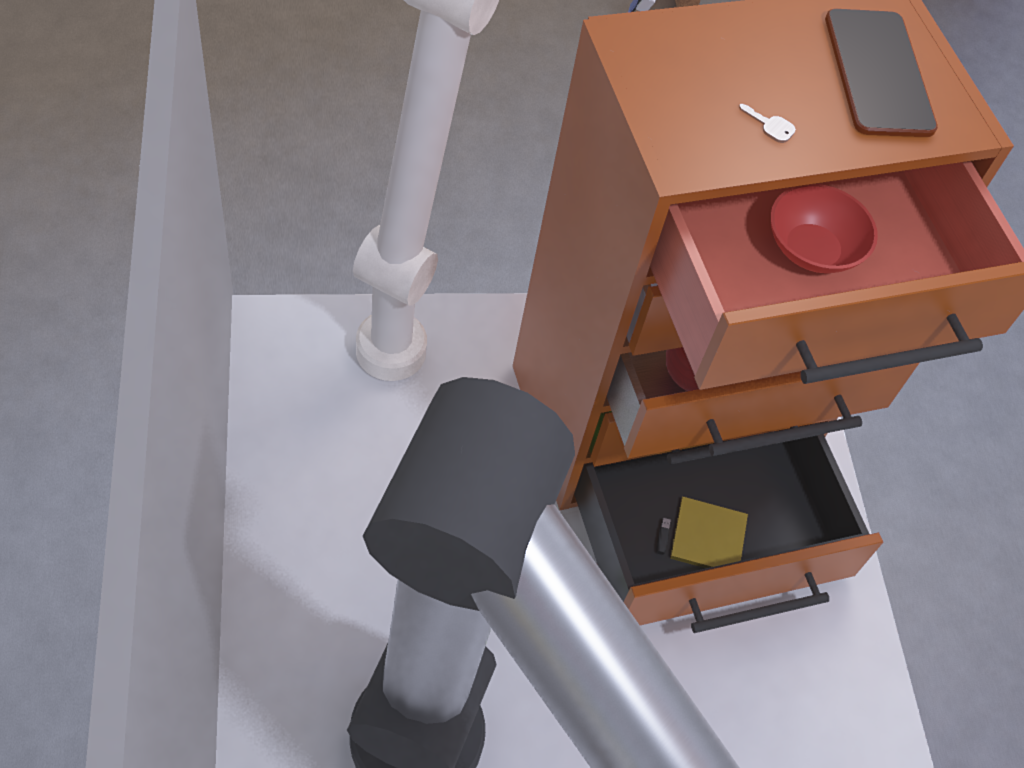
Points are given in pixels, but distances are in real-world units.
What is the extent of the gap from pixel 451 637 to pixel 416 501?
0.661 feet

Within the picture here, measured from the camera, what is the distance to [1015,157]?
9.069 feet

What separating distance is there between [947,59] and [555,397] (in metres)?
0.52

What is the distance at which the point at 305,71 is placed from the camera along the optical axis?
104.79 inches

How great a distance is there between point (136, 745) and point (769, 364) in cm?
54.4

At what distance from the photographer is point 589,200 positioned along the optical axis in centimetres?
111.9

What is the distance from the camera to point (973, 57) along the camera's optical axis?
292.9 cm

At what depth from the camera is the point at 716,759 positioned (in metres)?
0.78

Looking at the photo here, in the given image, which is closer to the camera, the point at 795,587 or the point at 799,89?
the point at 799,89

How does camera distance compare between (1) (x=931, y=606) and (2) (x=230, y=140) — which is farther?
(2) (x=230, y=140)

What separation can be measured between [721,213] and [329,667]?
60.7cm

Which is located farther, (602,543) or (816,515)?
(816,515)

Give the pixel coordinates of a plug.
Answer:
(663, 537)

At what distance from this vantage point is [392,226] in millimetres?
1287

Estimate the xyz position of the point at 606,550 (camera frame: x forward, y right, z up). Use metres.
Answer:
(1.321, 0.100, -0.177)

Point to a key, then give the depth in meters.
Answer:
(772,125), 1.008 meters

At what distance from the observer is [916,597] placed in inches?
84.72

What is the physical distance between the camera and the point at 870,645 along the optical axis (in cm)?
136.0

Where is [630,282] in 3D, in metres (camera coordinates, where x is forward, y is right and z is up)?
(1.052, 0.100, 0.086)
